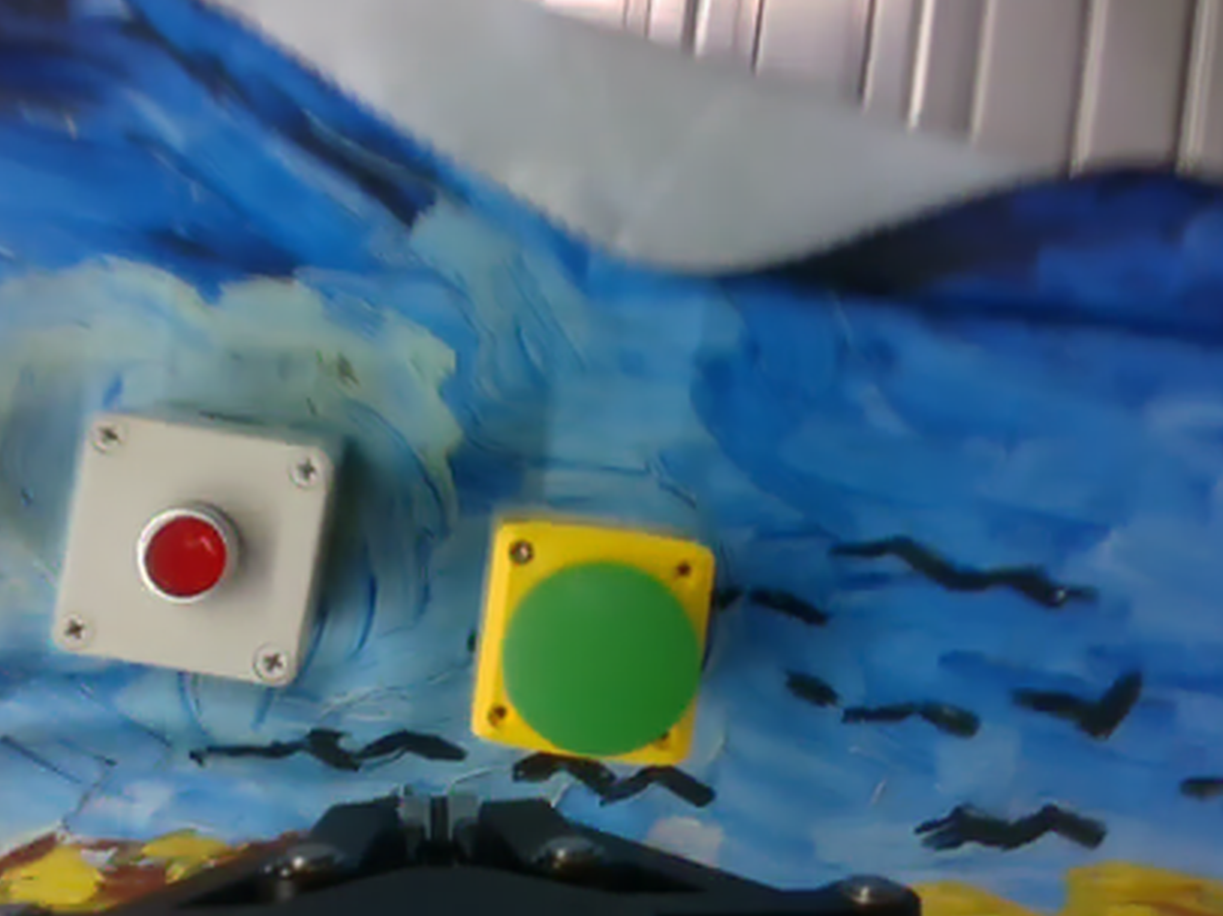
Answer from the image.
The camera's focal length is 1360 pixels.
> Can you tell whether the small green button at <597, 643> is broader than 10 cm?
1: Yes
2: No
2
> Tell me the distance from the viewpoint to the small green button at <597, 643>.
1: 10.7 cm
2: 20.7 cm
3: 78.0 cm
4: 40.2 cm
4
